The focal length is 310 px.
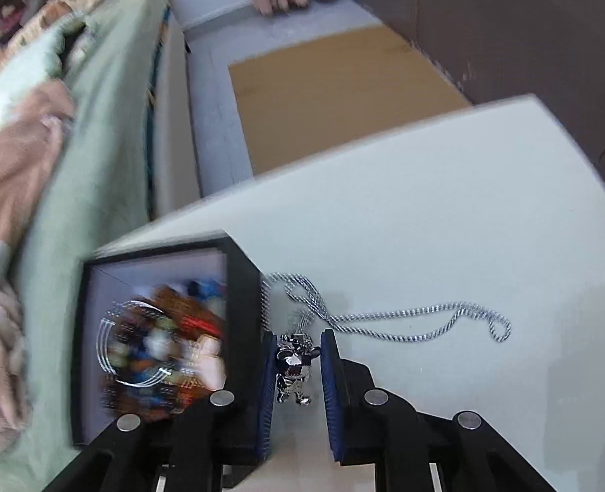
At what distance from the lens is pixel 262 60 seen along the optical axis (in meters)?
1.048

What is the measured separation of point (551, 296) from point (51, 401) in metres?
0.417

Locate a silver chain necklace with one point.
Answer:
(396, 325)

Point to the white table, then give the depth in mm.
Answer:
[471, 222], 182 mm

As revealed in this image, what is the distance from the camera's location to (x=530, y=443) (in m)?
0.119

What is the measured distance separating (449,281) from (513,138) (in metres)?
0.143

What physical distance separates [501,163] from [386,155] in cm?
9.2

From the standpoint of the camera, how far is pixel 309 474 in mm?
142

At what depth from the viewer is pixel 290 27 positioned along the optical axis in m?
1.137

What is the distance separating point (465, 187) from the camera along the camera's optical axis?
193mm

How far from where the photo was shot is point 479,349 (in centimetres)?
15.2

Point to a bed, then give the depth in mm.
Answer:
(96, 125), 354 mm

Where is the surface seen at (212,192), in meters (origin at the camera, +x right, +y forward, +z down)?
(-0.247, 0.815, -0.150)

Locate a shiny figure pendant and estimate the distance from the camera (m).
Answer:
[294, 367], 0.112 m

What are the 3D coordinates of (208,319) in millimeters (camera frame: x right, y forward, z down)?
(-51, 158, 39)

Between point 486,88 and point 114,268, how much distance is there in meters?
0.928

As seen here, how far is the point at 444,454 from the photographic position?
0.060m

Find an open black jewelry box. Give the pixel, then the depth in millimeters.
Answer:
[241,302], 149 millimeters

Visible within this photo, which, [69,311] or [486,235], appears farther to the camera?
[69,311]

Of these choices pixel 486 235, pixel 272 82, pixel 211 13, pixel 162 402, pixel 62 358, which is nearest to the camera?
pixel 162 402

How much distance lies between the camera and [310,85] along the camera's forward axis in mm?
923

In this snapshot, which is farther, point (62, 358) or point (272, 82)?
point (272, 82)
